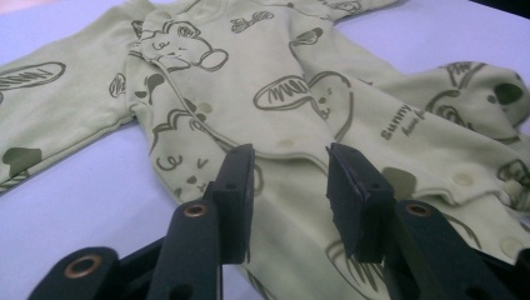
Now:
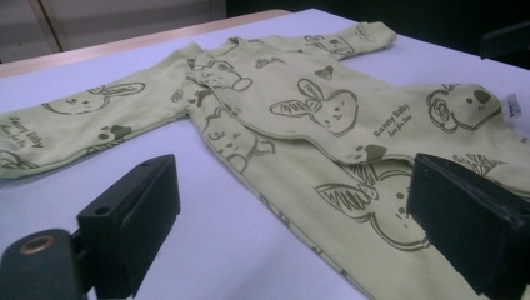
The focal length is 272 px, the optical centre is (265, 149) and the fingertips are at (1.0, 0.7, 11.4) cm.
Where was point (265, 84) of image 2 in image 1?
[246, 60]
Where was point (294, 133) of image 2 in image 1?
[289, 146]
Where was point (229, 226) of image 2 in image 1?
out of view
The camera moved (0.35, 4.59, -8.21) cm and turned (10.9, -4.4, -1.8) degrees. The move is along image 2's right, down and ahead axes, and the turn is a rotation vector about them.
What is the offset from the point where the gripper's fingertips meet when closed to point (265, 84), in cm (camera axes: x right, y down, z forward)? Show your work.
Match in image 1: (246, 60)
Lens distortion: small
Without the rotation = (246, 60) rotated by (-10.9, 4.4, 1.8) degrees = (269, 114)
Shift in y = 114 - 84 = 30 px
Pixels from centre = 114 - 149 = -35 px
Depth = (focal length * move down - pixels from centre * move ahead) / shift = (272 * 4.59 - (-35) * (-8.21)) / 30 = (1248.48 - 287.35) / 30 = 961.13 / 30 = 32.0 cm
Right of the camera = (x - centre x) * depth / focal length = (265 - 265) * 32.0 / 272 = 0.0 cm
Down from the camera = (y - centre y) * depth / focal length = (84 - 149) * 32.0 / 272 = -7.6 cm
Offset = (right, down, depth) - fingertips = (0.0, -7.6, 32.0) - (1.0, 0.7, 11.4) = (-1.0, -8.3, 20.6) cm
Between the fingers? no
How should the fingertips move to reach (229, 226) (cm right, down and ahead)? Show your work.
Match in image 1: out of view, so can't triangulate
Depth by eye ~ 17.6 cm
Right of the camera = (x - centre x) * depth / focal length = (229 - 265) * 17.6 / 272 = -2.3 cm
Down from the camera = (y - centre y) * depth / focal length = (226 - 149) * 17.6 / 272 = 5.0 cm
Offset = (right, down, depth) - fingertips = (-2.3, 5.0, 17.6) - (1.0, 0.7, 11.4) = (-3.3, 4.3, 6.2) cm
Between the fingers? no
